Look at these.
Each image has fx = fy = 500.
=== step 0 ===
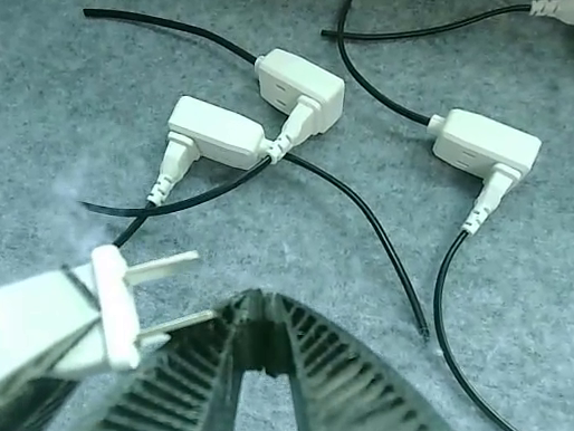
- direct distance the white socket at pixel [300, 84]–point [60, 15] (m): 0.183
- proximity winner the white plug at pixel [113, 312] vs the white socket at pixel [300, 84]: white plug
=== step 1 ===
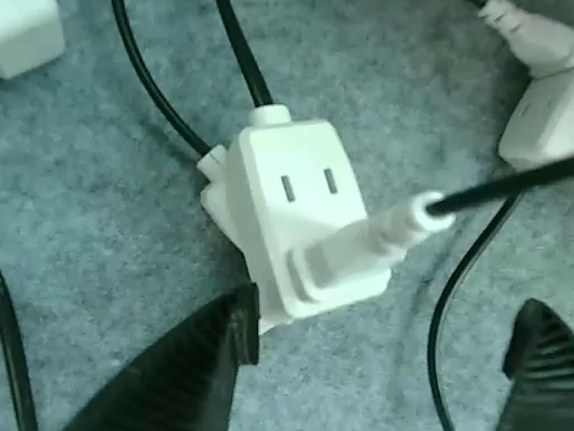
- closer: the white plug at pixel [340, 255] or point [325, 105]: white plug at pixel [340, 255]
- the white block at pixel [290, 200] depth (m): 0.143
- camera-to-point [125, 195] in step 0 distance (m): 0.282
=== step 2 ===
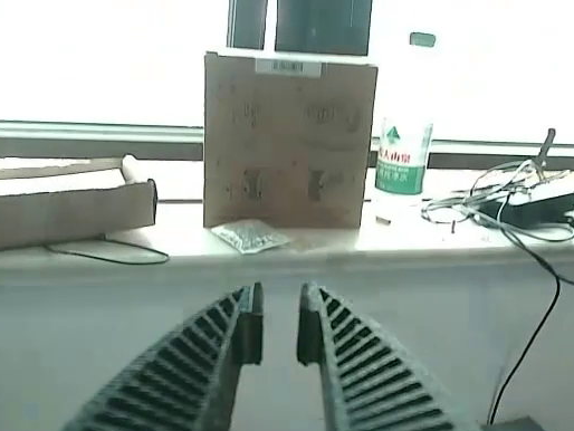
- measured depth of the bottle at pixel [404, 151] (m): 0.610
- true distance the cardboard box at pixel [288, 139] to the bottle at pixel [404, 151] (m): 0.171
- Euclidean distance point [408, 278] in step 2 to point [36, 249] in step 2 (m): 0.370
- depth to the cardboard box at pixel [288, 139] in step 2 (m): 0.515
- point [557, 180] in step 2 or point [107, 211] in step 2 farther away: point [557, 180] in step 2
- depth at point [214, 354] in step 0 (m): 0.096
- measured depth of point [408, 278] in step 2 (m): 0.541
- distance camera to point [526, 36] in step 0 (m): 0.317
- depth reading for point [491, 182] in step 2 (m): 0.693
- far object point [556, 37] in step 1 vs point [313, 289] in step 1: point [556, 37] in step 1
